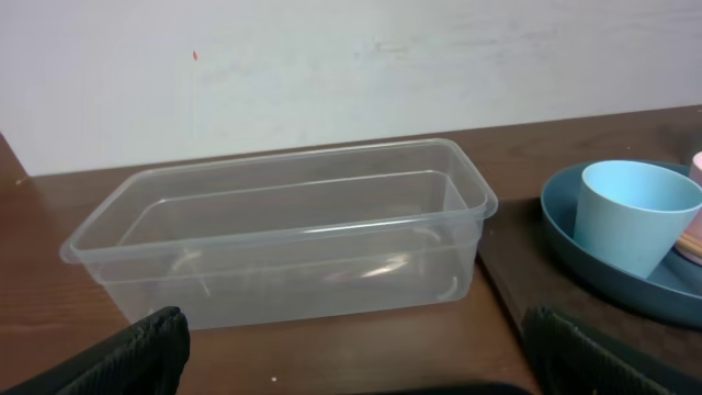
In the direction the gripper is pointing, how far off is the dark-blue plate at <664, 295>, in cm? The dark-blue plate at <664, 295> is 11.2cm ahead.
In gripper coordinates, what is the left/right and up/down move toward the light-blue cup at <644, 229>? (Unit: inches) Shift 8.0in to the right and 2.2in down.
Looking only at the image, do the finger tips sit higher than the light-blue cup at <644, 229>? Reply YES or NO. NO.
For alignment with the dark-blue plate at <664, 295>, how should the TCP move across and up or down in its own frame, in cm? You'd move 20.7cm to the right and 8.9cm down.
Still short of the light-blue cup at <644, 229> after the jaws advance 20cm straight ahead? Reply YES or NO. NO
